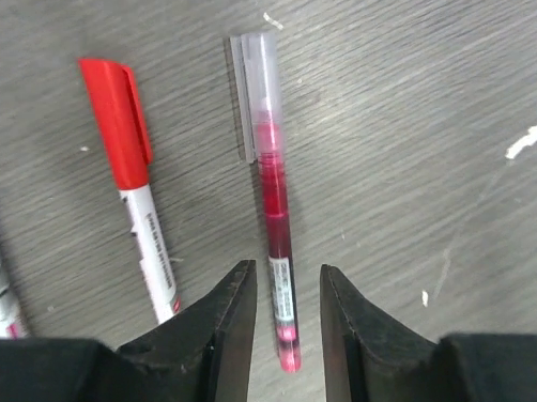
<question>From the camera's own point of view, is the red cap @ (110,81) toward its left or right?</question>
<answer>left</answer>
<question>To tow the red cap @ (110,81) toward the nearer side edge of the picture, do you pull it left?</question>
<answer>yes</answer>
